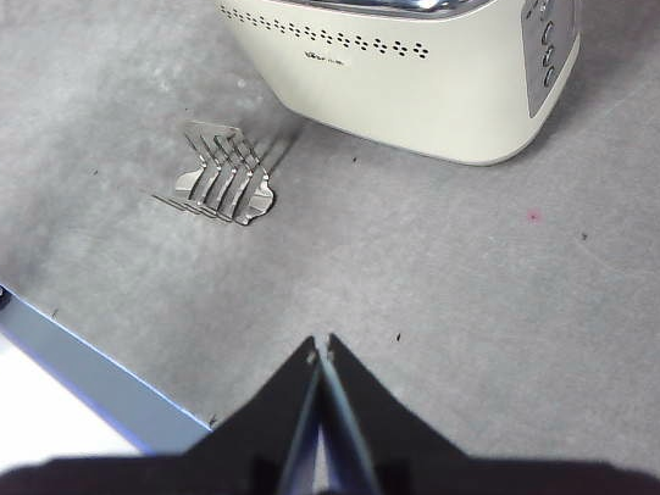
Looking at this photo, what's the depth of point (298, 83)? Looks like 43.9cm.
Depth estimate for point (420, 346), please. That's 40.4cm.
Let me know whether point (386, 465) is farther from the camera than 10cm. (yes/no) no
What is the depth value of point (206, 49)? It's roughly 62.1cm from the lens.
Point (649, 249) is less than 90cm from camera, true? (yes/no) yes
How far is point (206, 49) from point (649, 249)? It's about 48.7cm.
